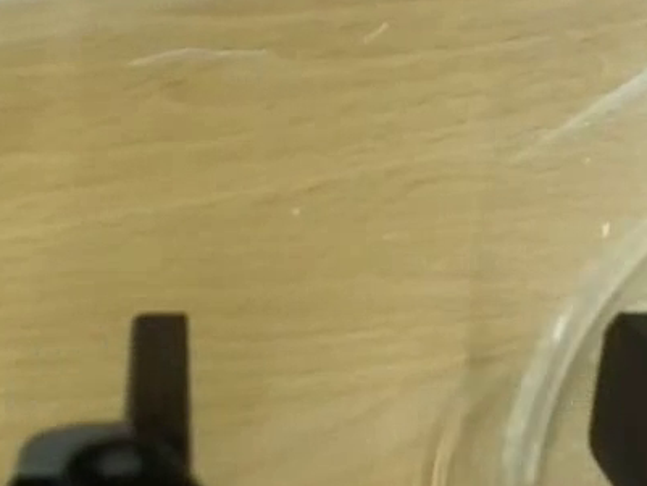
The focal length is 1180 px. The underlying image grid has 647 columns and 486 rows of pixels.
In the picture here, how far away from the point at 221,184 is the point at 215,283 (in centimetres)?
2.1

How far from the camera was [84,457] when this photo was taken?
119 mm

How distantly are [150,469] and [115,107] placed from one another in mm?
147

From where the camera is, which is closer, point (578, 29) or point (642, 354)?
point (642, 354)

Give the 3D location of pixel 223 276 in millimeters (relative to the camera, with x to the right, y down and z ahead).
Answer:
(-21, 7, 248)

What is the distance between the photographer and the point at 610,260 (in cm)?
25.6

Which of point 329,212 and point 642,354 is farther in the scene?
point 329,212

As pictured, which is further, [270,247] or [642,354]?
[270,247]

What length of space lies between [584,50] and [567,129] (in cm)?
1.9

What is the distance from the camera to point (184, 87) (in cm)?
25.6

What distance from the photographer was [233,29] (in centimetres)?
26.0

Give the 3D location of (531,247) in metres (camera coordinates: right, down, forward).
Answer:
(0.043, 0.001, 0.256)

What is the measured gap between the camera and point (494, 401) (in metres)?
0.249

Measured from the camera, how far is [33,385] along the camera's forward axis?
238 millimetres

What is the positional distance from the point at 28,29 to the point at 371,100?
0.075 metres

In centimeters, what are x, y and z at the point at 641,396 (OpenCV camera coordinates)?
(4.1, 2.0, 15.8)

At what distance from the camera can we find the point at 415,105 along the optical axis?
0.261 metres

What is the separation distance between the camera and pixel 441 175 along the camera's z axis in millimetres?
258

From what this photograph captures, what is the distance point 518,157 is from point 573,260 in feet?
0.082

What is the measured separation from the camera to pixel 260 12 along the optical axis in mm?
262

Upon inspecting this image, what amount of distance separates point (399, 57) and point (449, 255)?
0.148 feet
